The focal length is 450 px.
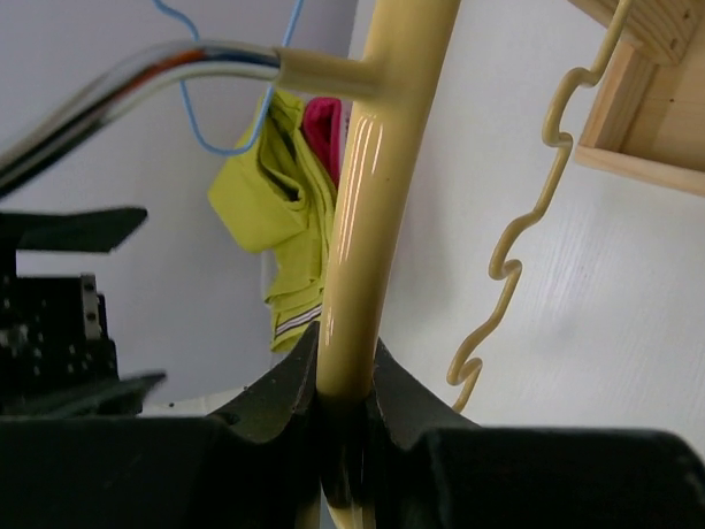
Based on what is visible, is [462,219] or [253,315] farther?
[253,315]

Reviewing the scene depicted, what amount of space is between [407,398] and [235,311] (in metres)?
0.885

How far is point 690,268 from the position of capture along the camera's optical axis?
370 mm

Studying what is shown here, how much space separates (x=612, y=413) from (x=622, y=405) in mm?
13

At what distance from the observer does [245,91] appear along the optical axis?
0.803 m

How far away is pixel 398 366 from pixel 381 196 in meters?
0.043

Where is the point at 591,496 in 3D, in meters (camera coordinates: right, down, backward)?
(0.016, 0.016, -0.030)

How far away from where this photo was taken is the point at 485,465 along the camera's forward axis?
0.032 metres

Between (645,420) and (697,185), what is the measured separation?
209mm

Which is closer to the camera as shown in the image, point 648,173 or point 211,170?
point 648,173

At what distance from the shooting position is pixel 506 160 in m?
0.520

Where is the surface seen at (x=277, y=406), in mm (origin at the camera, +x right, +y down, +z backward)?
(-13, 25, -80)

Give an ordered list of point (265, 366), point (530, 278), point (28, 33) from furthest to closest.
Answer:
point (265, 366) > point (28, 33) > point (530, 278)

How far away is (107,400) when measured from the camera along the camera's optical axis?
230 millimetres

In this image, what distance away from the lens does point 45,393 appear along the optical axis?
0.258 metres

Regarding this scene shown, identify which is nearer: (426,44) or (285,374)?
(426,44)

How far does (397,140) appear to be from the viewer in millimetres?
75

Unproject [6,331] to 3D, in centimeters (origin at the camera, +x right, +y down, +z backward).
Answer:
(-20.4, 4.0, -26.3)

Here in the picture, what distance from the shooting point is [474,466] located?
0.032 m

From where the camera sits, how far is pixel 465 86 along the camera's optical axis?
0.575 meters

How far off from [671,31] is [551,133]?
0.125m

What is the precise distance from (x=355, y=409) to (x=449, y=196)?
1.742ft

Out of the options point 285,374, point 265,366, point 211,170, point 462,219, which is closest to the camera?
point 285,374
